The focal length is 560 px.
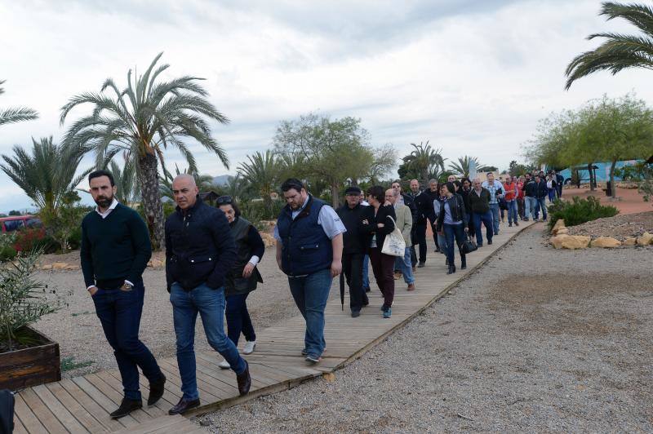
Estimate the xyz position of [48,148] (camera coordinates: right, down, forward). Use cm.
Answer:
(-1102, -270, 2216)

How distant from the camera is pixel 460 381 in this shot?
465cm

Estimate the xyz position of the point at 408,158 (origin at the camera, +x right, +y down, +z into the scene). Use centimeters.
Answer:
(755, -537, 5144)

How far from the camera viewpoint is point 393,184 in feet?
30.5

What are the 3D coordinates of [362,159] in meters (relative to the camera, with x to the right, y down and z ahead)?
(2.74, -4.34, 42.16)

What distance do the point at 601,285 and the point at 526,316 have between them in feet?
8.21

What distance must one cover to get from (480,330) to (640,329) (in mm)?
1638

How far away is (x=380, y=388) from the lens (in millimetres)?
4605

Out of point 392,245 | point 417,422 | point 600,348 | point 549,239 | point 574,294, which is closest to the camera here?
point 417,422

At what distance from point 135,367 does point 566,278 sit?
24.9 ft

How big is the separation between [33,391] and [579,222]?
15.0 metres

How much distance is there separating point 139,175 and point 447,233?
424 inches

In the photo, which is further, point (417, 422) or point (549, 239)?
point (549, 239)

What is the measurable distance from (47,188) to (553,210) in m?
18.4

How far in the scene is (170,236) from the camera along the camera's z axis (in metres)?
4.06

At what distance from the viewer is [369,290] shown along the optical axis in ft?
28.9

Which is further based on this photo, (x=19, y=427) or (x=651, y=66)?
(x=651, y=66)

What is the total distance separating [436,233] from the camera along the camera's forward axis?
11.6 m

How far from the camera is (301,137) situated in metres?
42.2

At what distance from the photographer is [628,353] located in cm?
514

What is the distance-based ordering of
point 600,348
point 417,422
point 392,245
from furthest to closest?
point 392,245, point 600,348, point 417,422

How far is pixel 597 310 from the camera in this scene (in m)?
7.00

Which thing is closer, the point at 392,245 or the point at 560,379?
the point at 560,379
